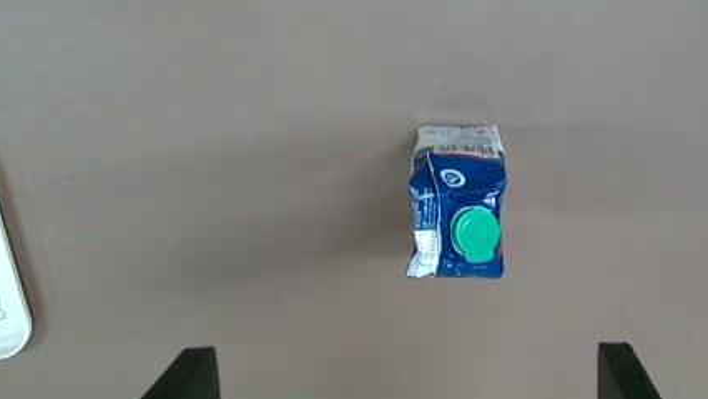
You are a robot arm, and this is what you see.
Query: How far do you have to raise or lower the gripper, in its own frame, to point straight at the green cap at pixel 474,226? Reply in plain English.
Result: For the arm to point straight at the green cap at pixel 474,226, its up/down shift in the tool frame is 40 mm down.
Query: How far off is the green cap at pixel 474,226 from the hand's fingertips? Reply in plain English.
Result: The green cap at pixel 474,226 is located 260 mm from the end effector's fingertips.
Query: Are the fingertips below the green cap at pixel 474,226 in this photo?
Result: Yes.
